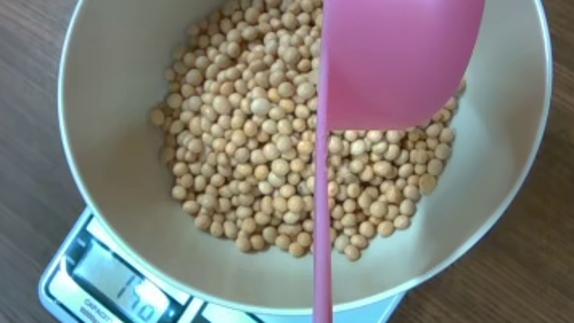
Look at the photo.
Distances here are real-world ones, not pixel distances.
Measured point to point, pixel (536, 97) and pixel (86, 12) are 161 millimeters apart.
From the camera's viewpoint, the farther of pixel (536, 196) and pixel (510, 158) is pixel (536, 196).
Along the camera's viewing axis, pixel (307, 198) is 217 millimeters out.
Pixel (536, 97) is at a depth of 164 millimeters.
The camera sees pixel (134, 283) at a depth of 255 millimeters.
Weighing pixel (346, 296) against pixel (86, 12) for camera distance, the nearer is pixel (346, 296).
